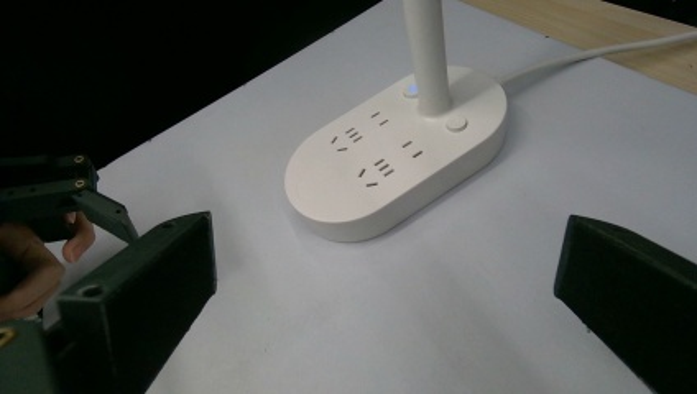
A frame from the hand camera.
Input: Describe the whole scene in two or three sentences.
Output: A white, oval-shaped base with power sockets, two round buttons and an upright post sits on a pale tabletop, with a white cable running off to the right. Dark gripper jaws reach in from the lower left and lower right. Part of a hand and another dark mechanical piece can be seen at the left edge.
Input: Let me know the depth of pixel (360,146). (in metres)
Output: The depth is 0.269 m.
Input: Along the viewing direction, how far away is pixel (102,227)? (in metres)
Output: About 0.221 m.
Input: which one closer to camera, pixel (405,73) or pixel (444,335)?
Output: That's pixel (444,335).
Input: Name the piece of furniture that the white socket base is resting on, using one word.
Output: Table
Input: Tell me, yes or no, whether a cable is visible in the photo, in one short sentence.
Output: Yes, a white cable is visible.
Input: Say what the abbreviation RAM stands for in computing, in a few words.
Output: Random access memory
Input: From this vantage point, how far off is the stem at (428,53)? (in metres)
Output: 0.222 m or so.
